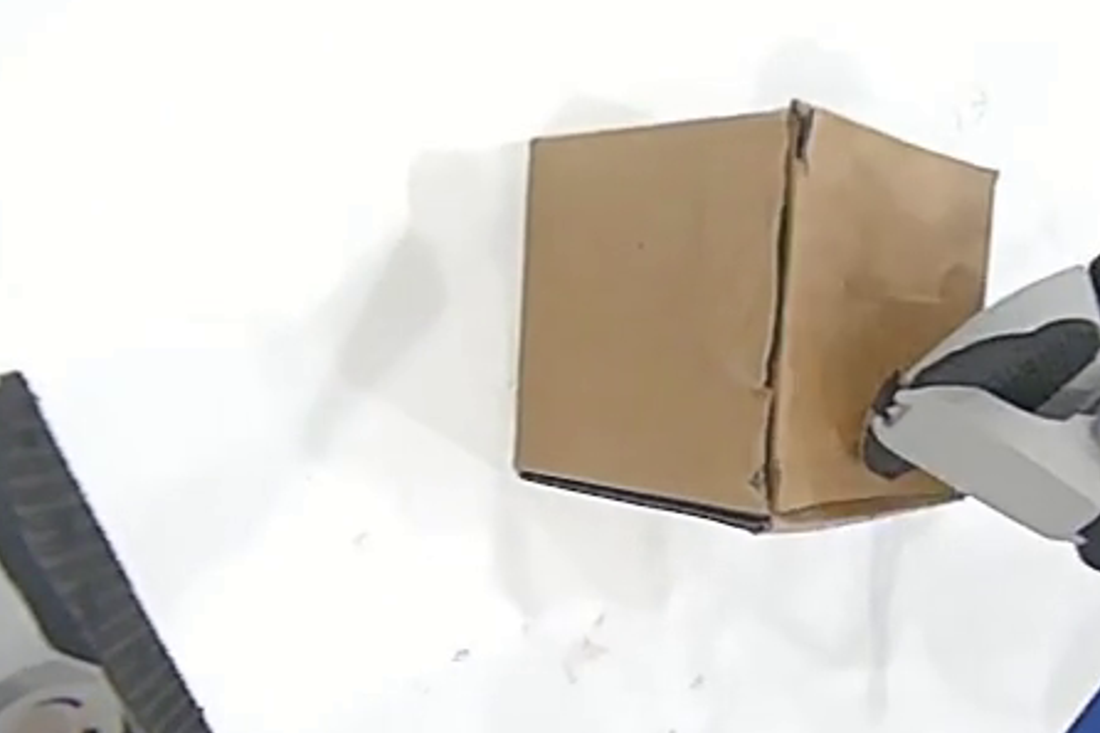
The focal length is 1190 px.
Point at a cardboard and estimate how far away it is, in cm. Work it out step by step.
Pixel: (721, 285)
Edge pixels: (741, 521), (765, 114)
Size in pixels = √((765 − 741)² + (521 − 114)²) = 408 px
Physical size ≈ 8.2 cm
Distance = focal length × physical size / size in pixels = 1190 × 8.2 / 408 = 23.9 cm
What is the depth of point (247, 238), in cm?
23.5
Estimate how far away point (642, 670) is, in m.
0.328
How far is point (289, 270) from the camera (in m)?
0.242
